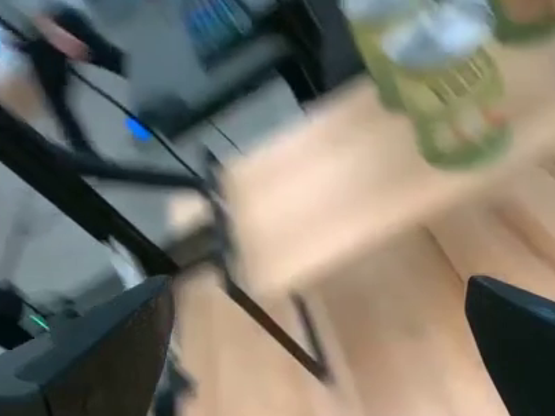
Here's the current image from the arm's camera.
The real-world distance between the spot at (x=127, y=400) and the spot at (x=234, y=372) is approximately 43.7 cm.
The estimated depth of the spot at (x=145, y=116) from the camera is 84.4 cm.
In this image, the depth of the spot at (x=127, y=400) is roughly 8.1 cm.
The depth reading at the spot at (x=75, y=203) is 51.9 cm.
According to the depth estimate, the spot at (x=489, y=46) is 27.3 cm from the camera.
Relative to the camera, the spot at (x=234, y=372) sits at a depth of 49.2 cm.
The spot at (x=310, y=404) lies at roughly 42.7 cm from the camera.
